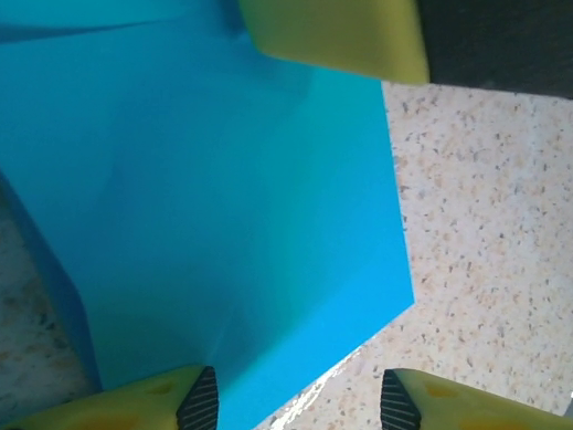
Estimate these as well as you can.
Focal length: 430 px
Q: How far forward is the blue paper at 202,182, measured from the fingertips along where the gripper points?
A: I'd say 0.7 inches.
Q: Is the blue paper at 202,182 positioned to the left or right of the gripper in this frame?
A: Left, no doubt.
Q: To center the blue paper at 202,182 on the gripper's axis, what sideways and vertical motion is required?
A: It's 0.8 inches to the left and 1.6 inches up.
